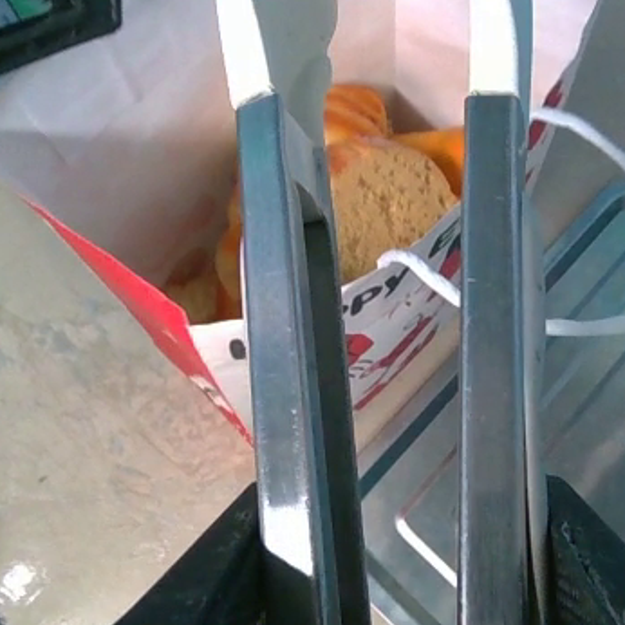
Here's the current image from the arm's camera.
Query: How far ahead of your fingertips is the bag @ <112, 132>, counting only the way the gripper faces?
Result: 21.7 cm.
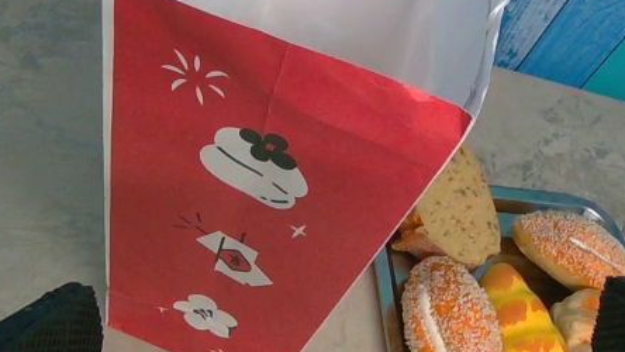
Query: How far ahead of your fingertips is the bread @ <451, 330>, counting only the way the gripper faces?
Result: 18.3 cm.
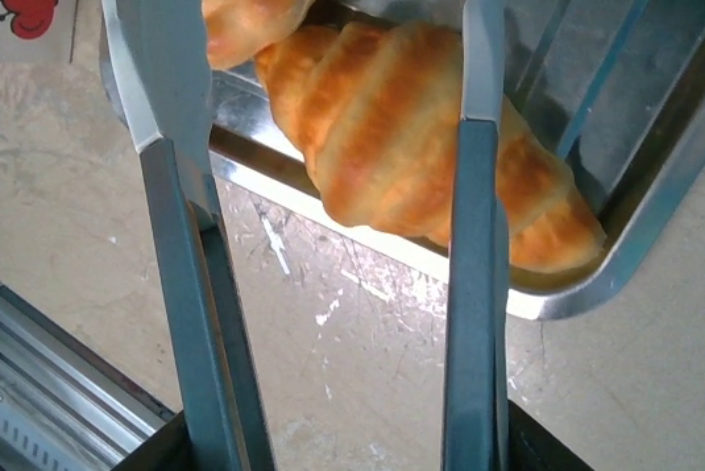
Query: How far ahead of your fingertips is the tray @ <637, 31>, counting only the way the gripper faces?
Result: 12.4 cm.
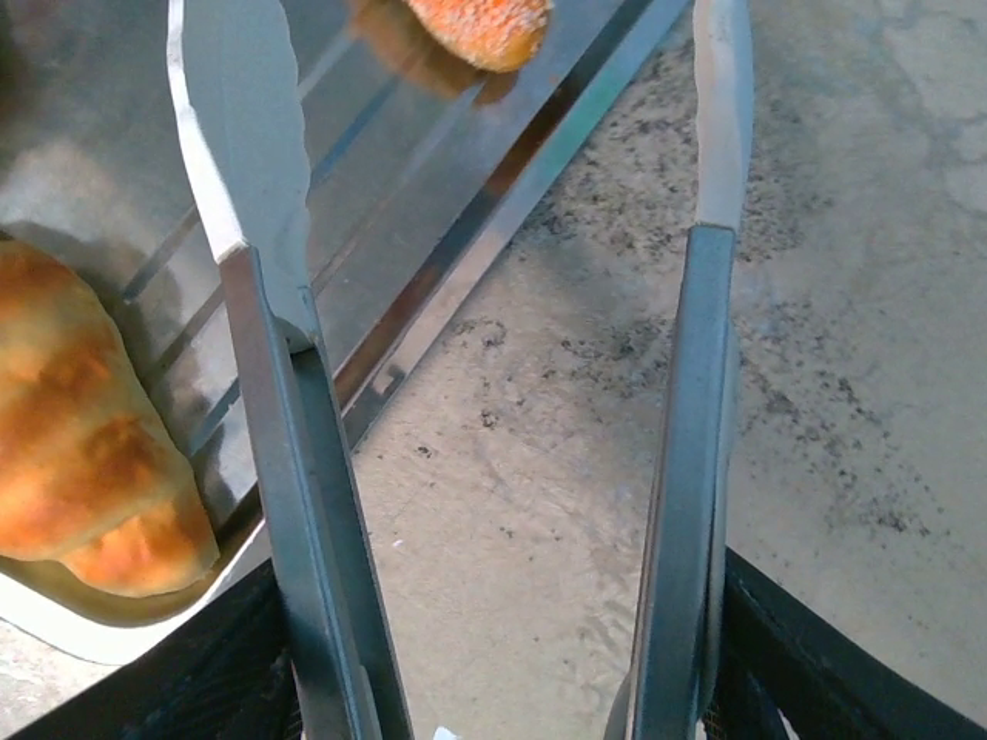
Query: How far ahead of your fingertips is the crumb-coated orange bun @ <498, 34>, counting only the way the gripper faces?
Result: 15.1 cm.
